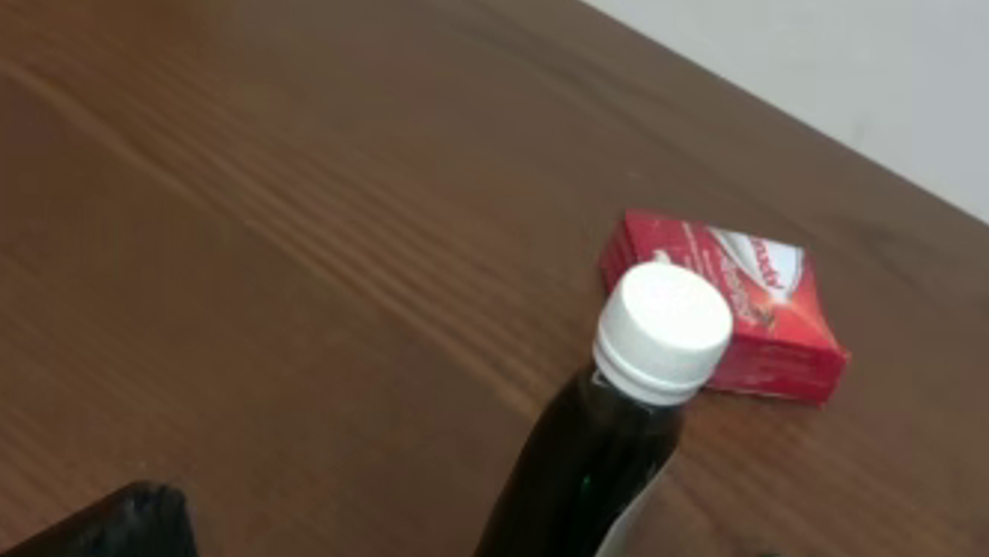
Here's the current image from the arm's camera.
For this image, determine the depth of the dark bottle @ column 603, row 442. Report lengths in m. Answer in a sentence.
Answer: The dark bottle @ column 603, row 442 has a depth from the camera of 0.229 metres.
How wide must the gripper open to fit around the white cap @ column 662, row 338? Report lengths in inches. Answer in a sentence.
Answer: The estimated width of the white cap @ column 662, row 338 is 1.1 inches.
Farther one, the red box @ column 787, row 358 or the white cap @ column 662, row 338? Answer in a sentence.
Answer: Seen from the camera, of the red box @ column 787, row 358 and the white cap @ column 662, row 338 the further one is the red box.
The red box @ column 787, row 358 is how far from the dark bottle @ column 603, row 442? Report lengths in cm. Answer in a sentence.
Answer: The actual distance between the dark bottle @ column 603, row 442 and the red box @ column 787, row 358 is close to 16.2 centimetres.
